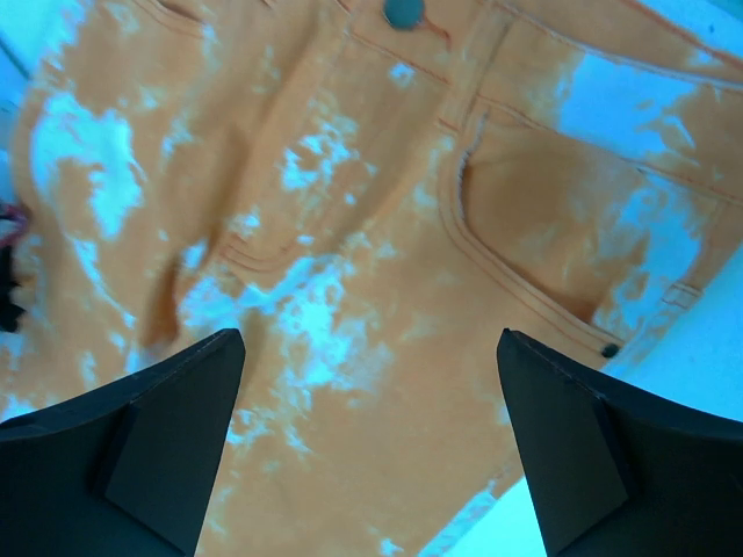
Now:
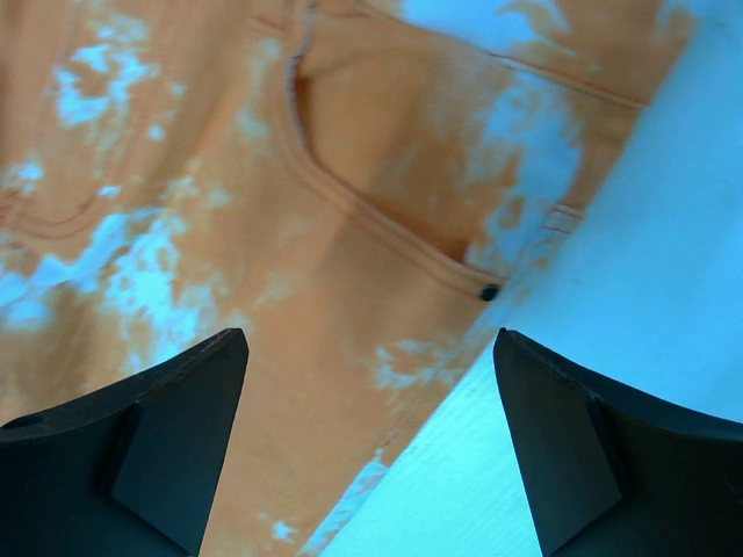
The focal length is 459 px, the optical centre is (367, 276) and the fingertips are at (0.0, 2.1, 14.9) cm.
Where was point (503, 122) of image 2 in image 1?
[634, 213]
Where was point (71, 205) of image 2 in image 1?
[274, 248]
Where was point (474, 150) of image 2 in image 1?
[606, 233]
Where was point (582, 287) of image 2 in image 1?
[699, 356]
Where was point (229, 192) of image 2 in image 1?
[395, 247]
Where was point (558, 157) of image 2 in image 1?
[681, 244]
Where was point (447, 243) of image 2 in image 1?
[576, 306]
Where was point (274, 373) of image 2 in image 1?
[406, 400]
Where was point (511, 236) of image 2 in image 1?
[634, 305]
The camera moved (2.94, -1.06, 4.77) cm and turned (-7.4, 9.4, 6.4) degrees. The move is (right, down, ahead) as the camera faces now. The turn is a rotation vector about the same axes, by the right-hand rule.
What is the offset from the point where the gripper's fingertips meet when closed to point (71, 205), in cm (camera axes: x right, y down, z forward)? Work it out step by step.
Same point in image 1: (274, 248)
Lens distortion: small
With the camera's turn undone = (274, 248) rotated by (7.4, -9.4, -6.4) degrees = (184, 200)
Parallax in x = 184 − 71 = 113 px
Pixels from centre = 184 − 367 = -183 px
Depth = (focal length × move right − pixels from centre × move ahead) ÷ parallax = (459 × 2.94 − (-183) × 4.77) ÷ 113 = (1349.46 − (-872.91)) ÷ 113 = 2222.37 ÷ 113 = 19.7 cm
Right of the camera ≈ -12.9 cm
Down from the camera ≈ -3.1 cm
Offset = (right, down, depth) − fingertips = (-12.9, -3.1, 19.7) − (0.0, 2.1, 14.9) = (-12.9, -5.2, 4.8) cm
Would closing now pinch that exact spot? no
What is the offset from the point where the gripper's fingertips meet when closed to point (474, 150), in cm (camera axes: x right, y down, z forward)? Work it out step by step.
Same point in image 1: (606, 233)
Lens distortion: small, but the point shifts too little to triangulate reliably
Depth by eye ≈ 16.0 cm
Right of the camera = (x − centre x) × depth ÷ focal length = (474 − 367) × 16.0 ÷ 459 = 3.7 cm
Down from the camera = (y − centre y) × depth ÷ focal length = (150 − 276) × 16.0 ÷ 459 = -4.4 cm
Offset = (right, down, depth) − fingertips = (3.7, -4.4, 16.0) − (0.0, 2.1, 14.9) = (3.7, -6.5, 1.1) cm
Would closing now pinch that exact spot? no
